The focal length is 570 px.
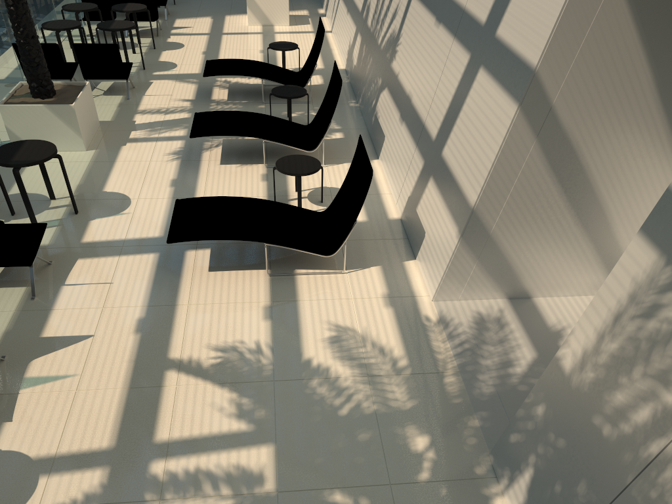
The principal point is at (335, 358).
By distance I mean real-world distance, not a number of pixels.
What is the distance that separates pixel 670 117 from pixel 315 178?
4.36 m

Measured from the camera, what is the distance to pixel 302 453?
14.3ft

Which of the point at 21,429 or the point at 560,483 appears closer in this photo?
the point at 560,483

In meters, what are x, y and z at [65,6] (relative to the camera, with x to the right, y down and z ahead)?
(-5.40, -7.03, 11.44)

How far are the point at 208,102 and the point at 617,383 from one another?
29.4 ft

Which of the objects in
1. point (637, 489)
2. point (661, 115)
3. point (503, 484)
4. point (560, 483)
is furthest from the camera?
point (661, 115)

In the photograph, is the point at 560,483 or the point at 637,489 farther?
the point at 560,483

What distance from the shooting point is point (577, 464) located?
3398mm

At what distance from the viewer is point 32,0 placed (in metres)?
10.9

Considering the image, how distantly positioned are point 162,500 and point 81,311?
2449 millimetres

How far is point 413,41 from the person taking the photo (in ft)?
24.3

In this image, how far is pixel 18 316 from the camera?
215 inches

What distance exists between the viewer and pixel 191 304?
5692mm

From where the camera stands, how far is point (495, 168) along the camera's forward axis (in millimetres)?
4926

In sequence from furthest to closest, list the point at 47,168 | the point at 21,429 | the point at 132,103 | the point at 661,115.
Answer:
the point at 132,103 > the point at 47,168 > the point at 661,115 > the point at 21,429

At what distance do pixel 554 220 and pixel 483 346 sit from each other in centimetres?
135

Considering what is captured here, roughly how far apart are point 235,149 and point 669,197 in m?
6.76

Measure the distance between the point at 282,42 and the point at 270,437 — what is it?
9320 millimetres

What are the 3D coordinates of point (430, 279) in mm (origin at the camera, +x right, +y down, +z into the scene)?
(977, -822, 5938)

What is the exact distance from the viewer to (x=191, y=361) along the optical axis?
5082mm

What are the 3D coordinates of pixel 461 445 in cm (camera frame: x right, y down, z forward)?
(98, 68, 447)

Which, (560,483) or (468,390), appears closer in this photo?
(560,483)

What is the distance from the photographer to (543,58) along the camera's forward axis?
4.35 meters
